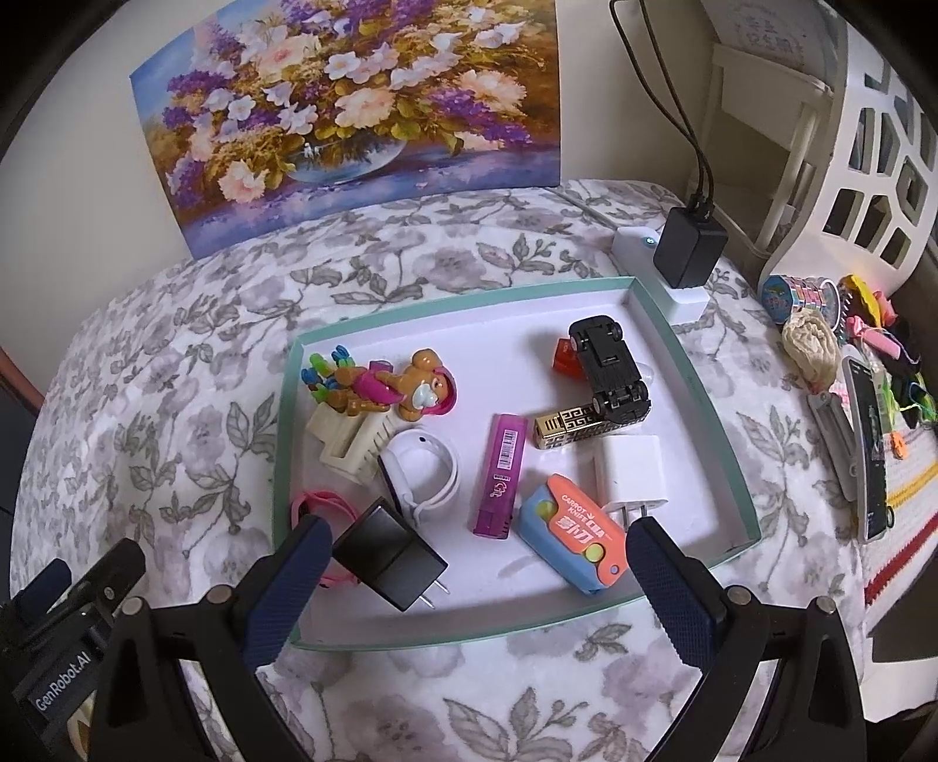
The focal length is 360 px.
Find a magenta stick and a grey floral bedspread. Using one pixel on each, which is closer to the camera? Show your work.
Magenta stick: pixel (506, 448), depth: about 22.2 cm
Grey floral bedspread: pixel (526, 697), depth: about 15.8 cm
Comparison: 15.8 < 22.2
Closer: grey floral bedspread
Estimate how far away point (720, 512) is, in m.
0.197
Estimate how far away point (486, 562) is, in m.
0.199
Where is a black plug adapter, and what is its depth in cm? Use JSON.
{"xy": [692, 242], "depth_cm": 22.0}
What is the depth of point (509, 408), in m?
0.248
